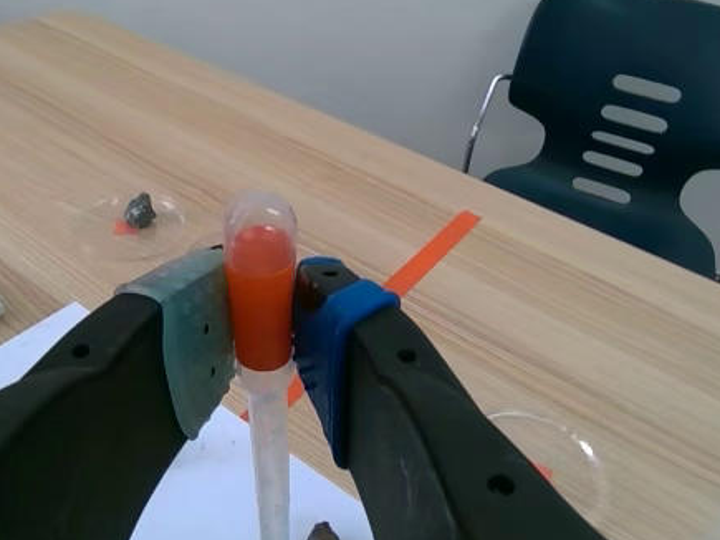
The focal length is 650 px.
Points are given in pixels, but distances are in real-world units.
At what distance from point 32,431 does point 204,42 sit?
1220 millimetres

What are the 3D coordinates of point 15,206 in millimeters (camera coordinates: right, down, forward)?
(-302, -56, 549)

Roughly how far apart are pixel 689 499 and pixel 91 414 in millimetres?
437

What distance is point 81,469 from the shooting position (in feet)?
0.238

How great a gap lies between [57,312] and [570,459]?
1.212 feet

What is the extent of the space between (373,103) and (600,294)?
0.824 meters

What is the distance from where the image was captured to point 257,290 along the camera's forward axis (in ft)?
0.329

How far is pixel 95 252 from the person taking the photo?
0.517 m

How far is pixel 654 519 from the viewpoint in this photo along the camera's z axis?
402 millimetres

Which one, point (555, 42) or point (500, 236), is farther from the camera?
point (555, 42)

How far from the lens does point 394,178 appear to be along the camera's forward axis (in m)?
0.665

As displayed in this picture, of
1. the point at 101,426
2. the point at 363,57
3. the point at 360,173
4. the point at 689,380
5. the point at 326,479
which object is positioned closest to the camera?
the point at 101,426

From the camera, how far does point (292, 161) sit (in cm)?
66.4

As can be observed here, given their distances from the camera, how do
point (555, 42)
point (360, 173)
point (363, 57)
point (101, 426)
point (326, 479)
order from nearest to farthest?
point (101, 426) < point (326, 479) < point (360, 173) < point (555, 42) < point (363, 57)

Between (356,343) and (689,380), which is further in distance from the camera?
(689,380)

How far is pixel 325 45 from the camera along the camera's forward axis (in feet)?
3.937

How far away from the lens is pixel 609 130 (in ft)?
3.874

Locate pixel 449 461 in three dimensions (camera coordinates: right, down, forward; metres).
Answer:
(0.009, 0.019, 0.065)

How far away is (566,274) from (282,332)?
1.676 ft

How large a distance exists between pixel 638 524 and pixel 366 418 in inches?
14.93

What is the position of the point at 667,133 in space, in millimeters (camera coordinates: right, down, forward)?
(531, -236, 1140)

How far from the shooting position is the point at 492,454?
0.215 feet

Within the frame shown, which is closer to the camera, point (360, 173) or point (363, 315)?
point (363, 315)
